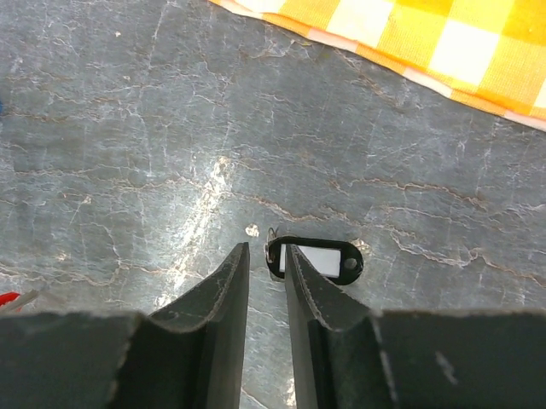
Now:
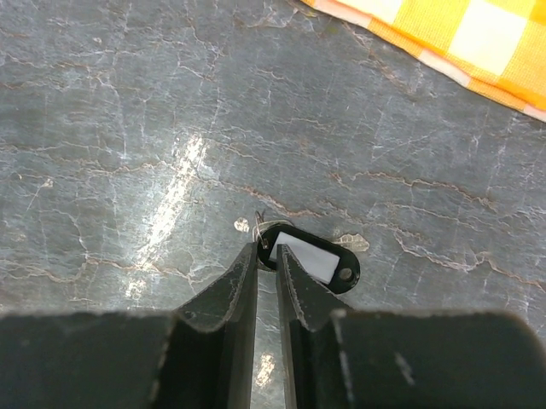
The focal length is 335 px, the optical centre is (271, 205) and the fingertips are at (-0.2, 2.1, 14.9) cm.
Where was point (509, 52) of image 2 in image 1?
[485, 64]
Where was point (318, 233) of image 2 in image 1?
[321, 236]
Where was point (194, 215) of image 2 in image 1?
[210, 223]
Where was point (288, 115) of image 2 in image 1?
[290, 131]
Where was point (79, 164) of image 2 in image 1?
[113, 183]
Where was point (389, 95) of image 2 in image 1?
[379, 109]
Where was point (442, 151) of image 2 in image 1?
[431, 156]
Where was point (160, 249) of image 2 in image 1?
[182, 254]
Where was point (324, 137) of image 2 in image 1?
[322, 149]
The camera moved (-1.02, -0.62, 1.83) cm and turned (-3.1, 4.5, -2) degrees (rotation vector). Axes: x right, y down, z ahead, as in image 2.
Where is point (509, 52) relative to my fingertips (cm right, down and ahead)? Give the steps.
In image 1: (485, 64)
Lens distortion: small
With the camera's turn undone = (485, 64) rotated by (3.1, -4.5, 2) degrees = (459, 56)
Disparity in x = 459 − 509 = -50 px
Pixels from centre = 459 − 271 = 188 px
Depth = (focal length × move right − pixels from centre × move ahead) / disparity = (335 × (-1.02) − 188 × 1.83) / (-50) = (-341.7 − 344.04) / (-50) = -685.74 / (-50) = 13.7 cm
Right of the camera ≈ 9.9 cm
Down from the camera ≈ -6.4 cm
Offset = (right, down, depth) − fingertips = (9.9, -6.4, 13.7) − (-0.2, 2.1, 14.9) = (10.1, -8.5, -1.2) cm
Between the fingers? no
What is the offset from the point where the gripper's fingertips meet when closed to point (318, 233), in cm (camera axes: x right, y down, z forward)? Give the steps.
In image 1: (321, 236)
Lens distortion: small
With the camera's turn undone = (321, 236) rotated by (3.1, -4.5, 2) degrees = (293, 219)
Disparity in x = 293 − 318 = -25 px
Pixels from centre = 293 − 271 = 22 px
Depth = (focal length × move right − pixels from centre × move ahead) / disparity = (335 × (-1.02) − 22 × 1.83) / (-25) = (-341.7 − 40.26) / (-25) = -381.96 / (-25) = 15.3 cm
Right of the camera = (x − centre x) × depth / focal length = (318 − 271) × 15.3 / 335 = 2.1 cm
Down from the camera = (y − centre y) × depth / focal length = (233 − 205) × 15.3 / 335 = 1.3 cm
Offset = (right, down, depth) − fingertips = (2.1, 1.3, 15.3) − (-0.2, 2.1, 14.9) = (2.3, -0.8, 0.4) cm
Between the fingers? maybe
